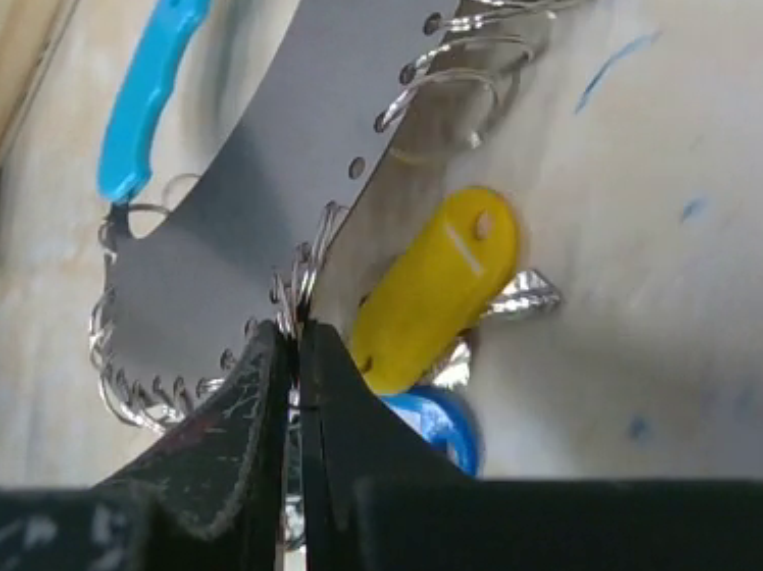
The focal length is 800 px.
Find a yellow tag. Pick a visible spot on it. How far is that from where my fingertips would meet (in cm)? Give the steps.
Where the fingertips would meet: at (304, 337), depth ≈ 14.9 cm
Yellow tag: at (458, 264), depth ≈ 14.8 cm
Forward = object depth − fingertip depth = 14.8 − 14.9 = -0.1 cm
Right of the fingertips ≈ 2.8 cm
Down from the fingertips ≈ -1.4 cm
Straight-line distance = √(forward² + right² + down²) = √((-0.1)² + 2.8² + (-1.4)²) = 3.1 cm
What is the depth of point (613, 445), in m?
0.128
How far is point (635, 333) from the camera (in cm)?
12.6
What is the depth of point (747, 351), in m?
0.112
